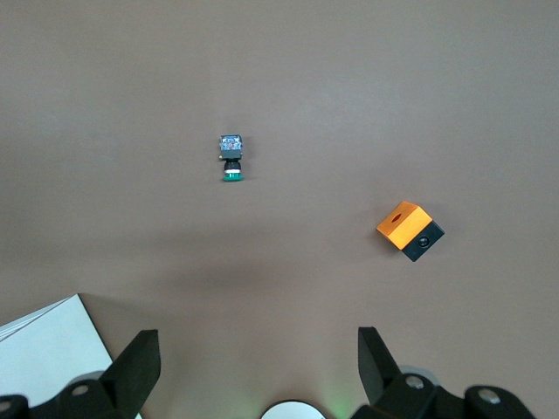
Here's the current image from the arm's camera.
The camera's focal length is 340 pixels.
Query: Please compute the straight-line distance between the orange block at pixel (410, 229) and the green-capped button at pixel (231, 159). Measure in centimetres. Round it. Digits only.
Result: 32
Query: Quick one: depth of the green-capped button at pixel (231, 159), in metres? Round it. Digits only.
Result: 0.59
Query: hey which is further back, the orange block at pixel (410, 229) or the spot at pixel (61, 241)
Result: spot at pixel (61, 241)
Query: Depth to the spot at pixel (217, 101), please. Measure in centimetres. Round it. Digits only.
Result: 60
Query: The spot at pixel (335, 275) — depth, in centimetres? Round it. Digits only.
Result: 64
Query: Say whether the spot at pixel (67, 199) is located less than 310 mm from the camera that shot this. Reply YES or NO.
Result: NO
